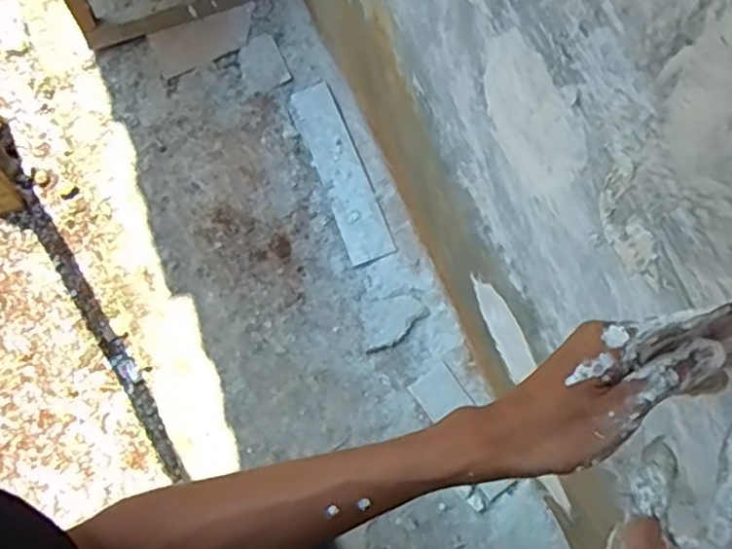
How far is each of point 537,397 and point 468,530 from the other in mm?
1206

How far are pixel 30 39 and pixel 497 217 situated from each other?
5.395 feet

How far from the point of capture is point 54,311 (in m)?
1.74

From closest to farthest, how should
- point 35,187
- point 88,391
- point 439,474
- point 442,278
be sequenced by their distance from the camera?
1. point 439,474
2. point 442,278
3. point 88,391
4. point 35,187

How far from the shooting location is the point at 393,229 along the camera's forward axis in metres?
1.63

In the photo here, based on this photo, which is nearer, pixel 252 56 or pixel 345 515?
pixel 345 515

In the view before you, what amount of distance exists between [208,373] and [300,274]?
12.68 inches

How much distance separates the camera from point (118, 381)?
5.526ft

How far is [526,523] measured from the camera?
1412mm

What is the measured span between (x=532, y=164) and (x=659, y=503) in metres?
0.51

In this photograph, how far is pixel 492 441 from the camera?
13.84 inches

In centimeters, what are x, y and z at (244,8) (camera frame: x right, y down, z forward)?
(-32.6, -71.6, 181.4)

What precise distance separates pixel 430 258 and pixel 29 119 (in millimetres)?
1237

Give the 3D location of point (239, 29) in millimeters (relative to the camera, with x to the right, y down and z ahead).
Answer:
(-337, -654, 1801)

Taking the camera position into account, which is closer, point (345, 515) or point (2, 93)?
point (345, 515)

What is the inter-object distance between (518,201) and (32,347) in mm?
1365

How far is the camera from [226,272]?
165.5 centimetres

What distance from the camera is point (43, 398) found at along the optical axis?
1.67 meters

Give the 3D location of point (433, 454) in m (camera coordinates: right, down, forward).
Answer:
(0.037, 0.097, 0.364)

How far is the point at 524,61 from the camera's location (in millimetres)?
701

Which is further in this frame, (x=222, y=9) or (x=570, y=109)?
(x=222, y=9)

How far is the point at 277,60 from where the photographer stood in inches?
69.32

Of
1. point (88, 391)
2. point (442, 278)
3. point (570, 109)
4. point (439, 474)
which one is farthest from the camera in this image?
point (88, 391)
